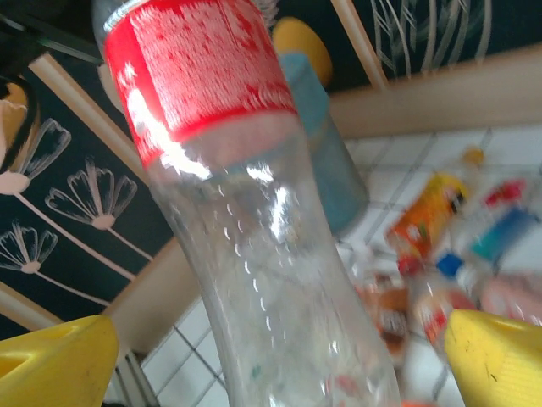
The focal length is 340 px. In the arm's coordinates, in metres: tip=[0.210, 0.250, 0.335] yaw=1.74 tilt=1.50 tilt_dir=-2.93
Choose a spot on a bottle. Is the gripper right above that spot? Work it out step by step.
Bottle: at (206, 97)
Spot straight below the gripper: (301, 354)
Error right in the picture ≈ 0.011 m (measured parallel to the ground, though from here the point appears left of the landing spot)
Error up in the picture ≈ 0.043 m
Picture right, in the arm's axes = (cos(yaw), sin(yaw)) = (cos(1.74), sin(1.74)) = (-0.168, 0.986)
Picture up, in the arm's axes = (-sin(yaw), cos(yaw)) = (-0.986, -0.168)
Move = error right · picture right + error up · picture up = 0.011 · (-0.168, 0.986) + 0.043 · (-0.986, -0.168) = (-0.044, 0.004) m
Goal = tip + move = (0.210, 0.250) + (-0.044, 0.004) = (0.166, 0.254) m
Length of the move = √((-0.044)² + 0.004²) = 0.044 m
Lined up (within 0.02 m)? 0.044 ≥ 0.02, so no
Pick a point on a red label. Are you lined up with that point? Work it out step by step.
Red label: at (192, 64)
Spot straight below the gripper: (301, 354)
Error right in the picture ≈ 0.012 m (measured parallel to the ground, though from here the point appears left of the landing spot)
Error up in the picture ≈ 0.049 m
Picture right, in the arm's axes = (cos(yaw), sin(yaw)) = (cos(1.74), sin(1.74)) = (-0.168, 0.986)
Picture up, in the arm's axes = (-sin(yaw), cos(yaw)) = (-0.986, -0.168)
Move = error right · picture right + error up · picture up = 0.012 · (-0.168, 0.986) + 0.049 · (-0.986, -0.168) = (-0.050, 0.004) m
Goal = tip + move = (0.210, 0.250) + (-0.050, 0.004) = (0.160, 0.254) m
Length of the move = √((-0.050)² + 0.004²) = 0.050 m
Lined up (within 0.02 m)? 0.050 ≥ 0.02, so no
